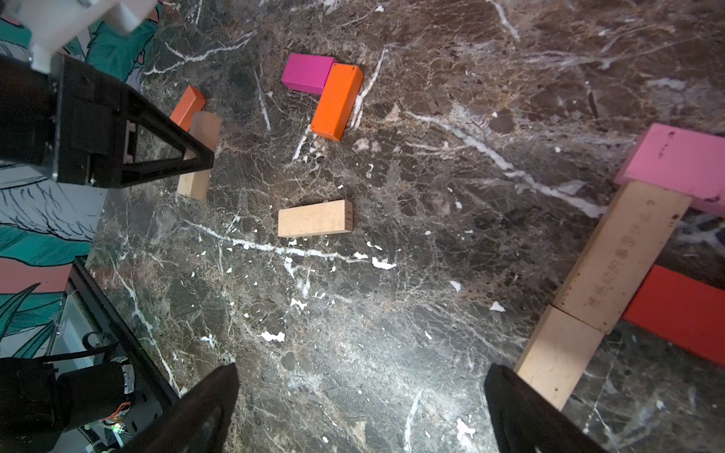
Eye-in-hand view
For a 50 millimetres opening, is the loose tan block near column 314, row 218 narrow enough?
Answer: Yes
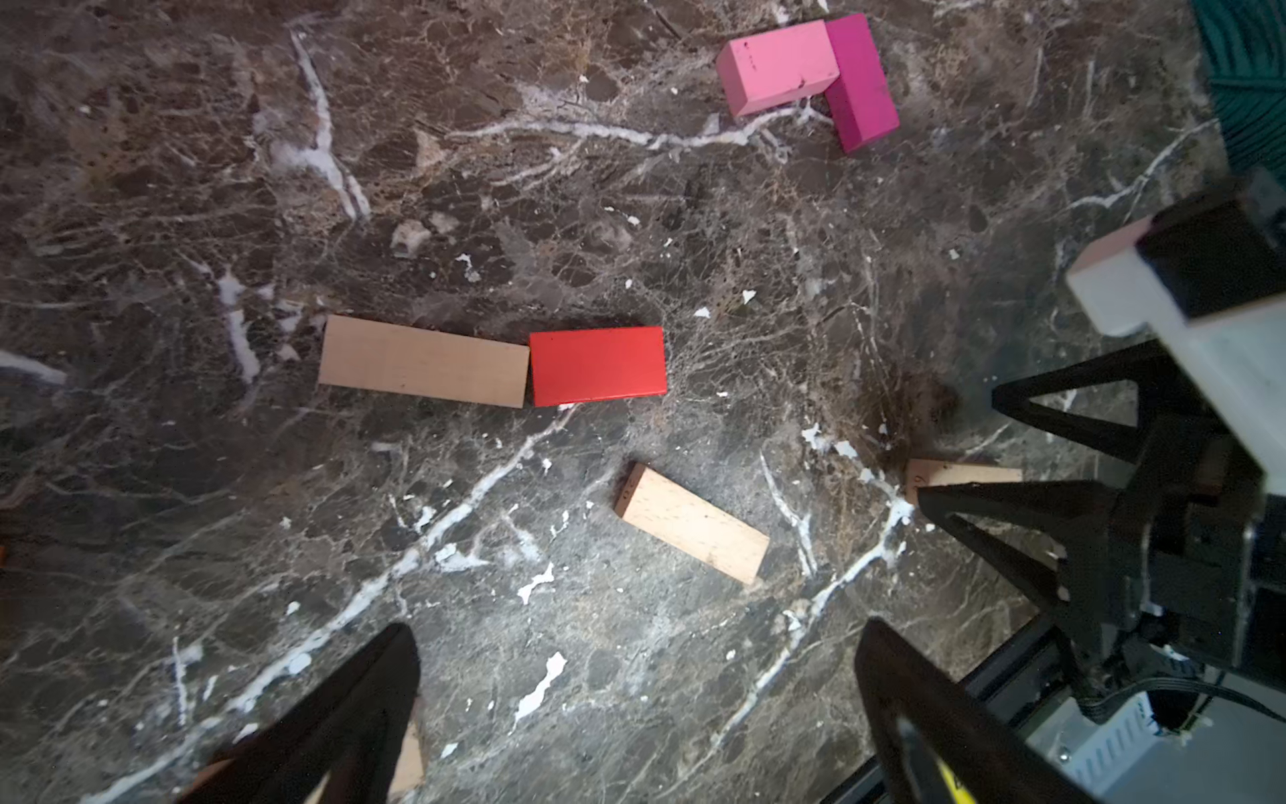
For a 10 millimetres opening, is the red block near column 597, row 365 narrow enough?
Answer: No
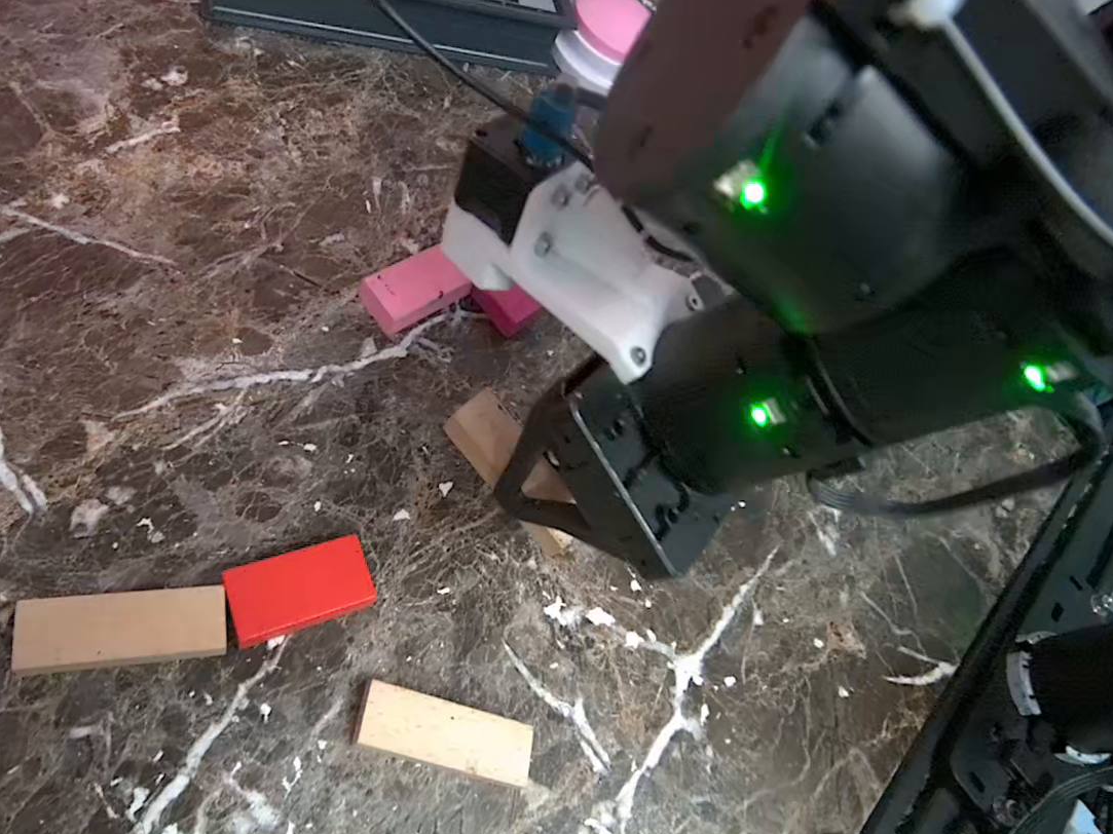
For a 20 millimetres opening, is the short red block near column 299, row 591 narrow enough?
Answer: No
